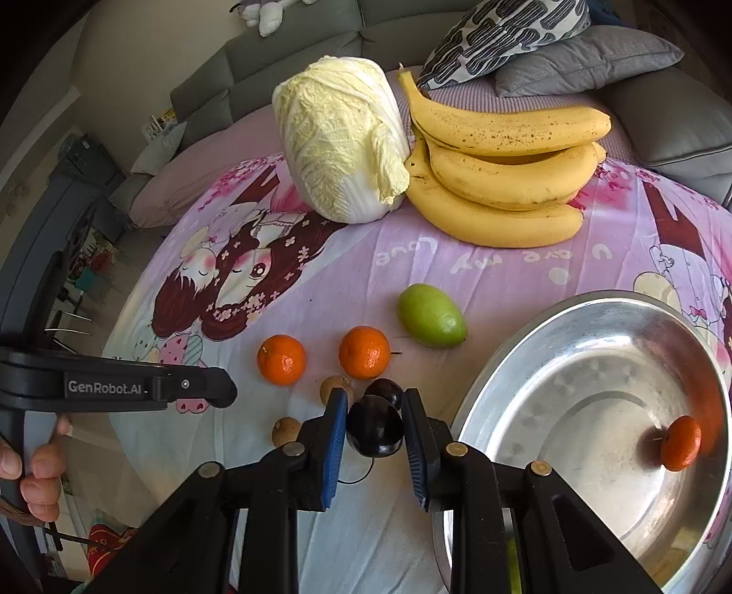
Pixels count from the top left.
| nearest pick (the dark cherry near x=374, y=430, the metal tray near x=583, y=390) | dark cherry |
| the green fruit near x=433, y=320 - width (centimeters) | 5.0 |
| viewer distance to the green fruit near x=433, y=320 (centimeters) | 17.9 |
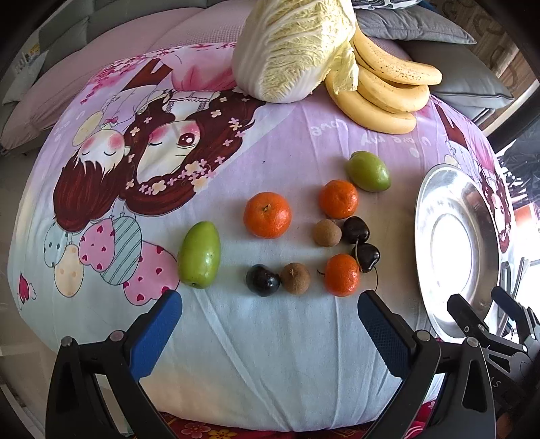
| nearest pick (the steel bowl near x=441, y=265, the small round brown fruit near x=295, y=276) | small round brown fruit |
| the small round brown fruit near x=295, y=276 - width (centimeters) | 2.6 |
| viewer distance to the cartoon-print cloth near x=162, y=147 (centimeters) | 20.5 |
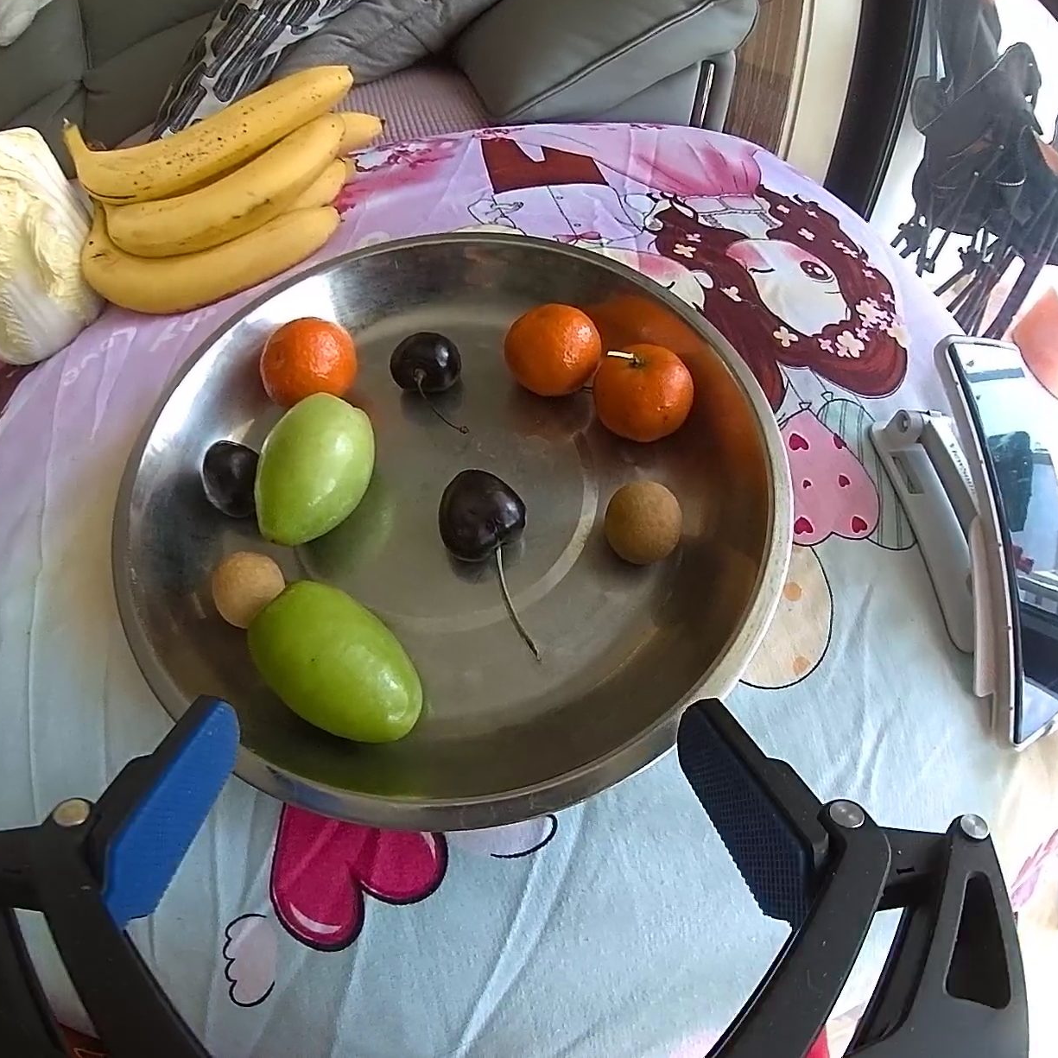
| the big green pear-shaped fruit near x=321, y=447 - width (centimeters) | 3.8 |
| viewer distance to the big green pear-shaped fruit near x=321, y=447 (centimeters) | 16.6 |
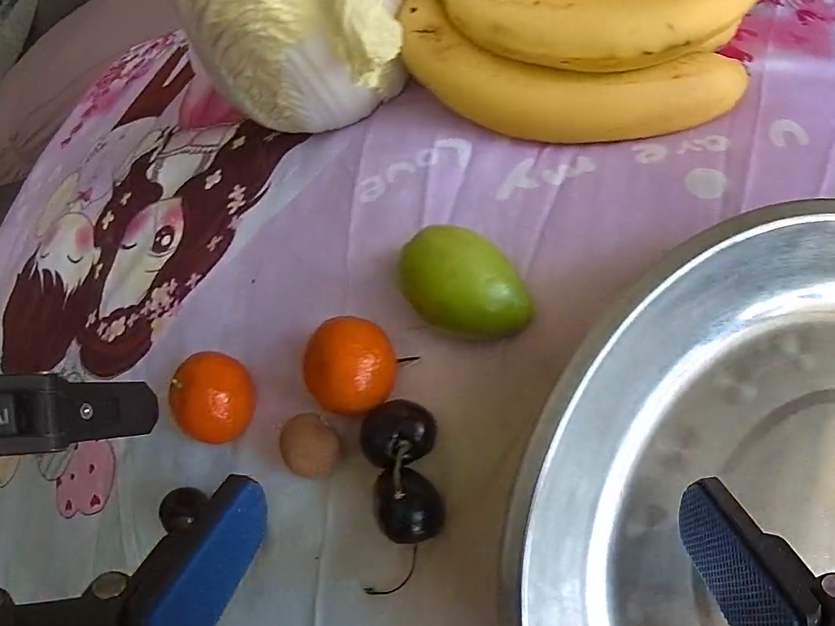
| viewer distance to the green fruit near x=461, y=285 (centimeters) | 17.2 |
